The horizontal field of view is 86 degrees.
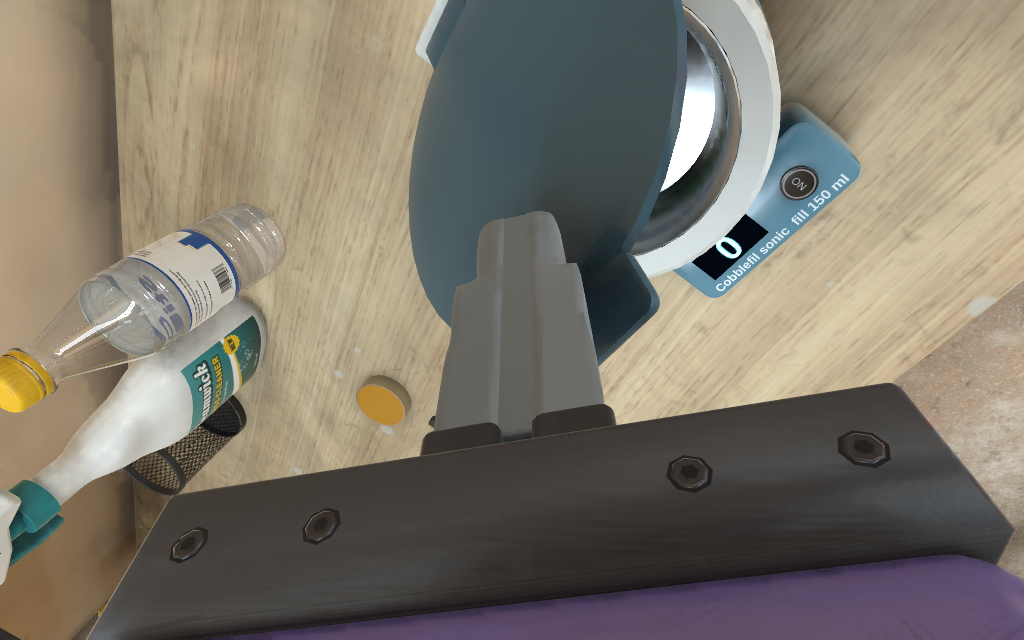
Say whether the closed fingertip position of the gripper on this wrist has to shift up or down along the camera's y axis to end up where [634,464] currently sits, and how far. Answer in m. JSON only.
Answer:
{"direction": "down", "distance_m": 0.033}

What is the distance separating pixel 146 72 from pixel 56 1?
0.067 meters

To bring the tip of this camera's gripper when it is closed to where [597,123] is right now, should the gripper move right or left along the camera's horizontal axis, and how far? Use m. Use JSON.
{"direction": "right", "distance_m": 0.019}

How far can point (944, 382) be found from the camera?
1.272 m

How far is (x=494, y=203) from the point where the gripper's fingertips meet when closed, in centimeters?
4.1

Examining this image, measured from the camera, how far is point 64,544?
0.783 metres

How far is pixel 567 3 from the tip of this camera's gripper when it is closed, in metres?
0.079

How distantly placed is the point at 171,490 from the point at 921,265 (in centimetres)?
68.6

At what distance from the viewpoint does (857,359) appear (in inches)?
14.76

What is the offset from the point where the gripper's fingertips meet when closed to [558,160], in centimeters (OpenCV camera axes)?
(0.9, -3.0, 0.8)

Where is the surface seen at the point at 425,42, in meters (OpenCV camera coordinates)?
(-0.039, -0.124, 0.246)

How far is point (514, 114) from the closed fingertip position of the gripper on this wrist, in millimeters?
57

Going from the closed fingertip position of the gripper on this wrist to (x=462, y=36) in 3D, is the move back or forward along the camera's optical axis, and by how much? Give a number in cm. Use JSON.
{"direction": "forward", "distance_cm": 5.9}

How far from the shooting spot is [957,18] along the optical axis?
268mm

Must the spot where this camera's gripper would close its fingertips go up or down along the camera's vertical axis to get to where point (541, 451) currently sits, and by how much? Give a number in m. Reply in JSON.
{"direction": "down", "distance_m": 0.033}

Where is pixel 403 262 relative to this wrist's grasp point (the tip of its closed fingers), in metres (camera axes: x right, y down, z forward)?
(-0.092, -0.030, 0.293)

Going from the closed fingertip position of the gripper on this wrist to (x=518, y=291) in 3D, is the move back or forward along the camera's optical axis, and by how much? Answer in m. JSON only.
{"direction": "back", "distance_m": 0.038}

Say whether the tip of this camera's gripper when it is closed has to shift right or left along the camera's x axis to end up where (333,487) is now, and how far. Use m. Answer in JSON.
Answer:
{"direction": "left", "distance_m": 0.027}

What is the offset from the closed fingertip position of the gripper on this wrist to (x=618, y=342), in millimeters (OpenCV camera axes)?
(24, 23, -9)

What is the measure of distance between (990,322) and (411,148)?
1351mm
